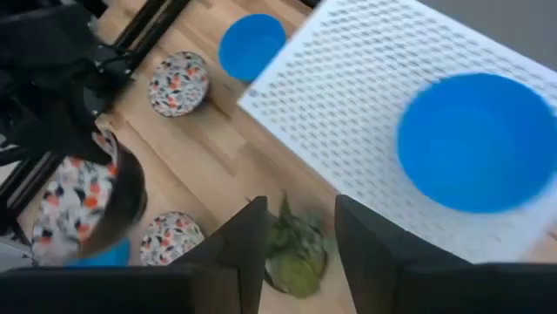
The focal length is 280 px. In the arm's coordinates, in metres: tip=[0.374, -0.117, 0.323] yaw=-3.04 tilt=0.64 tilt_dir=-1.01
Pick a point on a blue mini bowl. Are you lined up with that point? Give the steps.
Blue mini bowl: at (479, 139)
Going straight down, the gripper lands at: (345, 215)
Gap right in the image ≈ 0.123 m
Gap up in the image ≈ 0.067 m
Image right, in the arm's axes = (cos(yaw), sin(yaw)) = (cos(-3.04), sin(-3.04)) = (-0.995, -0.101)
Image up, in the arm's axes = (-sin(yaw), cos(yaw)) = (0.101, -0.995)
Move = gap right × image right + gap up × image up = 0.123 × (-0.995, -0.101) + 0.067 × (0.101, -0.995) = (-0.116, -0.079) m
Goal = tip + move = (0.374, -0.117) + (-0.116, -0.079) = (0.258, -0.196) m
Length of the move = √((-0.116)² + (-0.079)²) = 0.140 m
Lined up (within 0.02 m)? 0.140 ≥ 0.02, so no
